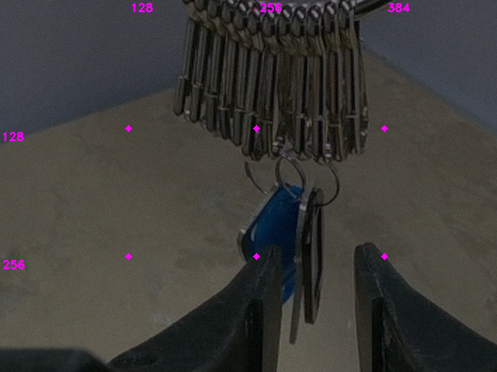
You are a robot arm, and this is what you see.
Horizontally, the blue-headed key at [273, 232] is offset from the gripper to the left.
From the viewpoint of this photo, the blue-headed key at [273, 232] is 15.1cm away.
